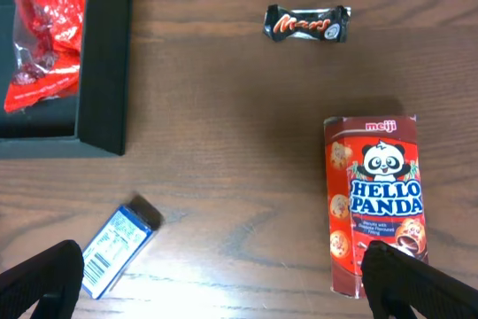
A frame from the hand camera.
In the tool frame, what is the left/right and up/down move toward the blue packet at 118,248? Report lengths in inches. To center the blue packet at 118,248 on the tool axis, the gripper moves 3.6 inches left and 4.2 inches down.
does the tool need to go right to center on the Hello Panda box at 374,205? yes
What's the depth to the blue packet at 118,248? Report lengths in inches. It's 9.9 inches away.
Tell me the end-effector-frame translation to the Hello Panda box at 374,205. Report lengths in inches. You'd move 4.7 inches right, 2.2 inches down and 4.6 inches forward.
